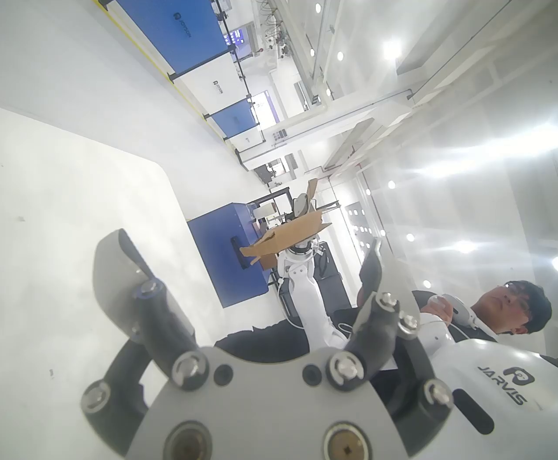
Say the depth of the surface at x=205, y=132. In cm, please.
Its depth is about 419.4 centimetres.

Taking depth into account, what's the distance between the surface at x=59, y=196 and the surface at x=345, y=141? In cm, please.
Looks like 892.4 centimetres.

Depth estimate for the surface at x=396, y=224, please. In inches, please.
303.1 inches from the camera.

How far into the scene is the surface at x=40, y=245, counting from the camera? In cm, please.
Approximately 26.4 centimetres.

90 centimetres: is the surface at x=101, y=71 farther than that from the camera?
yes

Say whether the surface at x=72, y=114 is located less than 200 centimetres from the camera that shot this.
yes

